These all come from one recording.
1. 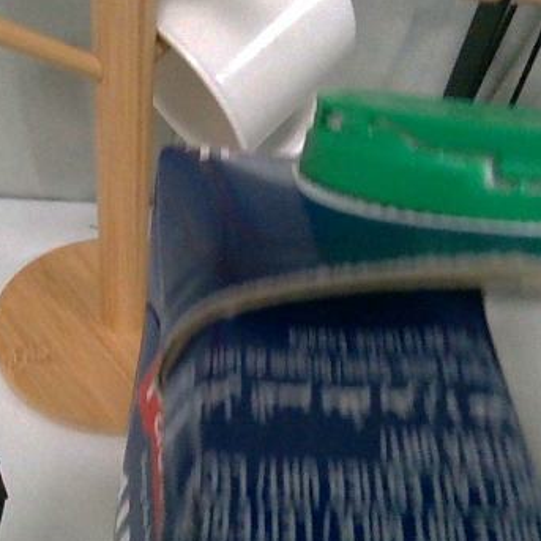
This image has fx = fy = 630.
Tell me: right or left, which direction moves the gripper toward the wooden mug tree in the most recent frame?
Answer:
left
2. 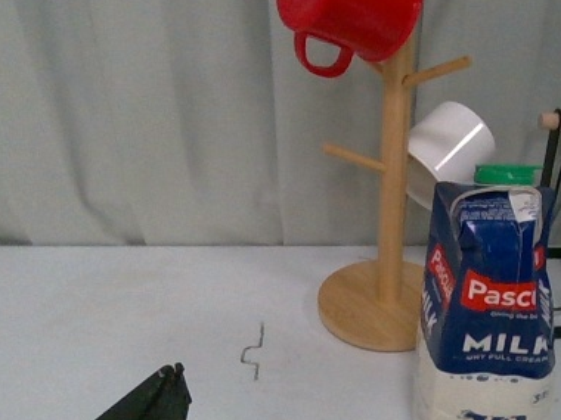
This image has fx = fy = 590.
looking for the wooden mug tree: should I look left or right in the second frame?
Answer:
right
